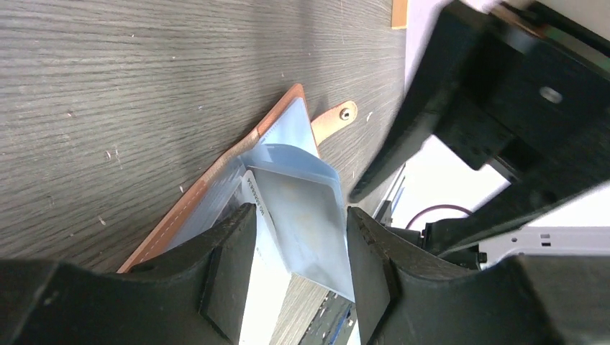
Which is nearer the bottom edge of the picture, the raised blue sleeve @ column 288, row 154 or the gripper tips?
the gripper tips
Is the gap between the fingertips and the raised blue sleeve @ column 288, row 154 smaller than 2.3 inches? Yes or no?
yes
